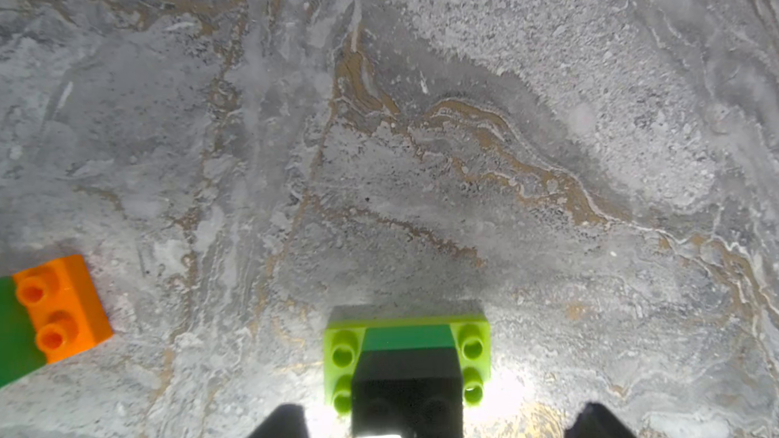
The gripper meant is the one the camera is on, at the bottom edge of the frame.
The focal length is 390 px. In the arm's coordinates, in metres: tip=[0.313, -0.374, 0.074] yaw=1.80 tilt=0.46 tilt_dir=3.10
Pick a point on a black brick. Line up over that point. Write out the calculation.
Black brick: pixel (407, 402)
Spot straight below the gripper: (435, 390)
Offset right in the image ≈ -0.009 m
Offset up in the image ≈ -0.002 m
Image right, in the arm's axes = (cos(yaw), sin(yaw)) = (cos(1.80), sin(1.80)) = (-0.227, 0.974)
Image up, in the arm's axes = (-sin(yaw), cos(yaw)) = (-0.974, -0.227)
Move = offset right · image right + offset up · image up = -0.009 · (-0.227, 0.974) + (-0.002) · (-0.974, -0.227) = (0.004, -0.008) m
Target = tip + move = (0.313, -0.374) + (0.004, -0.008) = (0.317, -0.382) m
Length of the move = √(0.004² + (-0.008)²) = 0.009 m
Lined up before moving (within 0.02 m)? 0.009 < 0.02, so yes
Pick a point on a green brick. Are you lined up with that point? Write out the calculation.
Green brick: pixel (407, 339)
Spot straight below the gripper: (435, 390)
Offset right in the image ≈ -0.007 m
Offset up in the image ≈ 0.005 m
Image right, in the arm's axes = (cos(yaw), sin(yaw)) = (cos(1.80), sin(1.80)) = (-0.227, 0.974)
Image up, in the arm's axes = (-sin(yaw), cos(yaw)) = (-0.974, -0.227)
Move = offset right · image right + offset up · image up = -0.007 · (-0.227, 0.974) + 0.005 · (-0.974, -0.227) = (-0.003, -0.008) m
Target = tip + move = (0.313, -0.374) + (-0.003, -0.008) = (0.310, -0.382) m
Length of the move = √((-0.003)² + (-0.008)²) = 0.009 m
Lined up (within 0.02 m)? 0.009 < 0.02, so yes
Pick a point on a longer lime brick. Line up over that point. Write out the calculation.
Longer lime brick: pixel (342, 360)
Spot straight below the gripper: (435, 390)
Offset right in the image ≈ -0.031 m
Offset up in the image ≈ -0.002 m
Image right, in the arm's axes = (cos(yaw), sin(yaw)) = (cos(1.80), sin(1.80)) = (-0.227, 0.974)
Image up, in the arm's axes = (-sin(yaw), cos(yaw)) = (-0.974, -0.227)
Move = offset right · image right + offset up · image up = -0.031 · (-0.227, 0.974) + (-0.002) · (-0.974, -0.227) = (0.009, -0.030) m
Target = tip + move = (0.313, -0.374) + (0.009, -0.030) = (0.322, -0.404) m
Length of the move = √(0.009² + (-0.030)²) = 0.031 m
Lined up before moving (within 0.02 m)? 0.031 ≥ 0.02, so no
